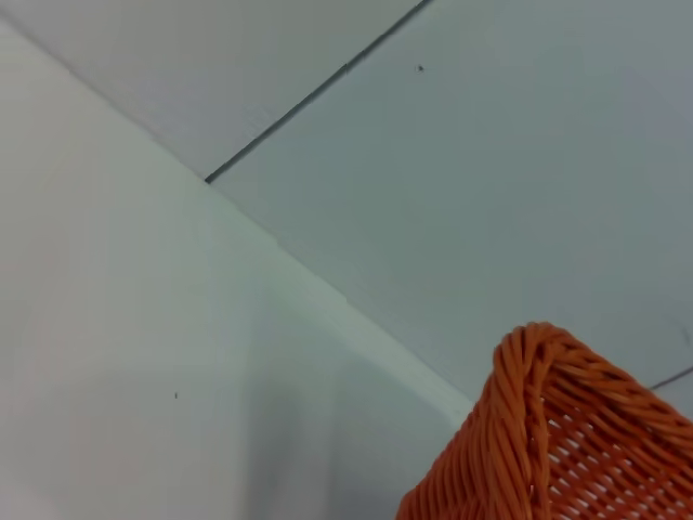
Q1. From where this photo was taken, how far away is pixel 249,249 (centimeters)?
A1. Around 40.9 centimeters

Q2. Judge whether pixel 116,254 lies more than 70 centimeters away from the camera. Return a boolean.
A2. False

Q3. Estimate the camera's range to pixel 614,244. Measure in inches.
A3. Around 17.1 inches

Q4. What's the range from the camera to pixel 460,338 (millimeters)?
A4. Around 495 millimeters

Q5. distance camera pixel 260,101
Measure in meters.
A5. Around 0.372 meters

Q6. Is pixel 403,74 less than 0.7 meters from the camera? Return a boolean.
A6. True

